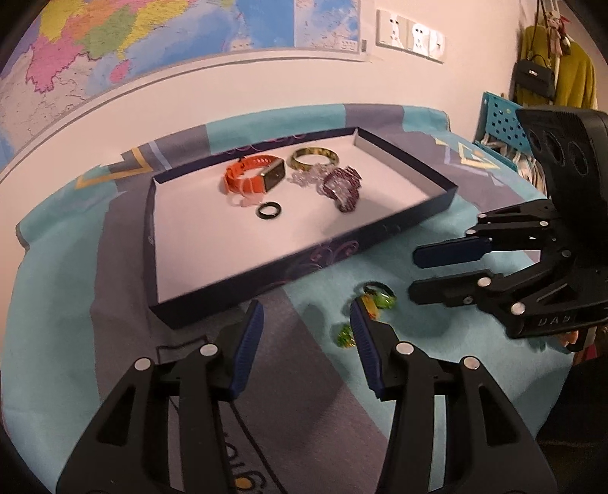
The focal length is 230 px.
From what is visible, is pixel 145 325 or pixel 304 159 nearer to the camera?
pixel 145 325

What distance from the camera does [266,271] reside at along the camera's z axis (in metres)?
0.142

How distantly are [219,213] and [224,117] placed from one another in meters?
0.205

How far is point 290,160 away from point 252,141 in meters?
0.110

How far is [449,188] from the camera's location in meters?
0.221

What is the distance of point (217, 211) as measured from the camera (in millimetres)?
220

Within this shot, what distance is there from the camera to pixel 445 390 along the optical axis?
0.060m

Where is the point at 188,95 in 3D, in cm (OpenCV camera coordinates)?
(-17.6, -22.6, 26.5)

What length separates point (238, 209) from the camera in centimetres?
22.2

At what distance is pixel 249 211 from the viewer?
21.9cm

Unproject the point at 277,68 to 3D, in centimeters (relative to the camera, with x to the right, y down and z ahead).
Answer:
(-4.6, -28.8, 30.0)

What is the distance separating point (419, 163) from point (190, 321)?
0.943ft

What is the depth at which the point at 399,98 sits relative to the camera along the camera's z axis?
0.435 m

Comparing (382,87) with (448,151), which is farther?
(382,87)

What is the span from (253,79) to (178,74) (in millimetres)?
122

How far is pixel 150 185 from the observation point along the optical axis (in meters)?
0.209

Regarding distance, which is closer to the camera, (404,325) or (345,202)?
(404,325)

